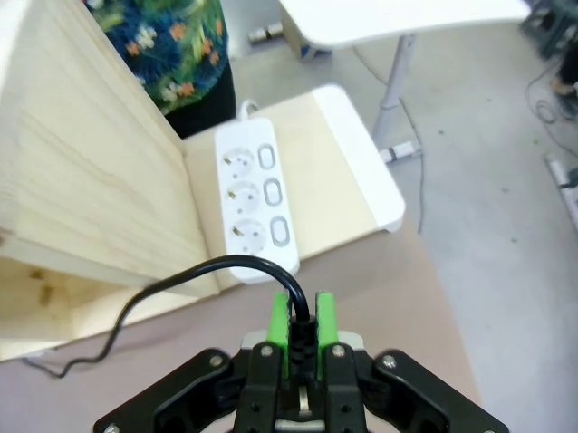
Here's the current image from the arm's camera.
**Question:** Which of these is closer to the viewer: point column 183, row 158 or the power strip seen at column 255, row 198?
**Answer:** The power strip seen at column 255, row 198.

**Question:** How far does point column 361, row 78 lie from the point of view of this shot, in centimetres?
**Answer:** 159.8 cm.

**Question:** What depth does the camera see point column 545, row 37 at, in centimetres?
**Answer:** 152.8 cm.

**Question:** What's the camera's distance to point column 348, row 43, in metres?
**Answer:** 0.533 m.

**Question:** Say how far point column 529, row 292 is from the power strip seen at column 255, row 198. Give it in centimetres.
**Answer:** 143.5 cm.

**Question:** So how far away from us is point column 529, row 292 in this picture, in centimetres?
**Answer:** 117.1 cm.

